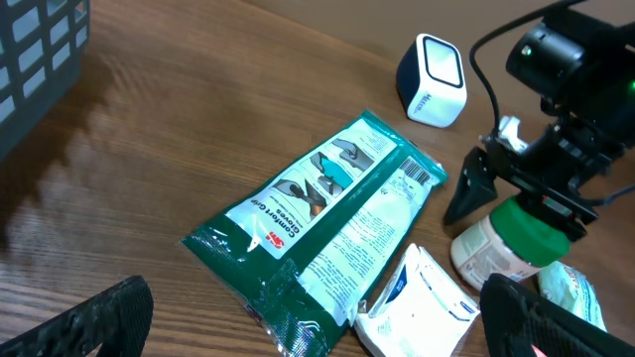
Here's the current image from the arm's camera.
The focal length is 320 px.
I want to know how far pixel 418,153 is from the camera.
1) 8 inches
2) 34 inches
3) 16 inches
3
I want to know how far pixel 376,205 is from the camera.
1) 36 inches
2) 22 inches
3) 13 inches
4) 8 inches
3
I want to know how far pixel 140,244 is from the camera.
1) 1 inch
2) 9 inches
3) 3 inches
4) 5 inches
2
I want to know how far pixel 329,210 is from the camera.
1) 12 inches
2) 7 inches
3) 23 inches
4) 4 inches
1
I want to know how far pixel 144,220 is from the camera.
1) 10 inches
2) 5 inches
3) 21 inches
1
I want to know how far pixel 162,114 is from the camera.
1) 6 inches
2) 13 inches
2
